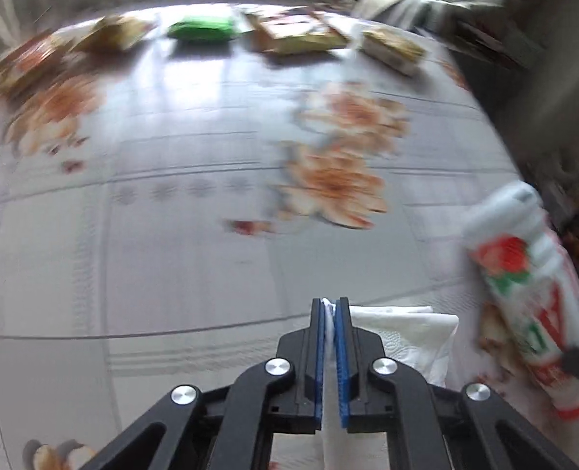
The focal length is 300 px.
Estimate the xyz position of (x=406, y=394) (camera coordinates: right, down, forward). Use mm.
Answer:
(28, 39, 61)

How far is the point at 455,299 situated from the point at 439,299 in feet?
0.046

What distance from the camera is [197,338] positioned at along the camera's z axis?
5.41 inches

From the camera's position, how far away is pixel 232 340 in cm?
14.0

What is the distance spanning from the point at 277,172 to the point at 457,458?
177 millimetres

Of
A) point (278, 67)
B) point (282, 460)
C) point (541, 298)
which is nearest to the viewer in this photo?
point (282, 460)

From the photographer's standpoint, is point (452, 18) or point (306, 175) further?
point (452, 18)

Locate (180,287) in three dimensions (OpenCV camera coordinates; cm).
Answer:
(-5.7, 2.7, 14.7)

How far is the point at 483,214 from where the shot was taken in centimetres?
16.2

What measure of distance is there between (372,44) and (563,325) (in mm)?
329

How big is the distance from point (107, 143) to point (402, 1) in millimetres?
819

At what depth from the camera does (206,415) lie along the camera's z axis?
6.3 cm

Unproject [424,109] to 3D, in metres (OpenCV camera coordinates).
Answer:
(0.134, -0.129, 0.263)

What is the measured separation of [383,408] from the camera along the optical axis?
61 mm

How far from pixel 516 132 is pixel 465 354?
1183 millimetres

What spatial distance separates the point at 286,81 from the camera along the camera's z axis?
0.782 ft

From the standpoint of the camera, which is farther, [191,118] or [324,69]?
[324,69]

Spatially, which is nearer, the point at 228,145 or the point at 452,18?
the point at 228,145

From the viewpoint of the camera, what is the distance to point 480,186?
9.00 inches

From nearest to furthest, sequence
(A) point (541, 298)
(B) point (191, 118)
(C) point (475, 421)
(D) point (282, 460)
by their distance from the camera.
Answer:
(C) point (475, 421) → (D) point (282, 460) → (A) point (541, 298) → (B) point (191, 118)

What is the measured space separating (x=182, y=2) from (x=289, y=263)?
1686 mm

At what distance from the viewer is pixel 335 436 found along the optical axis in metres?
0.103

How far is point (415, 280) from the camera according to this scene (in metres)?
0.174
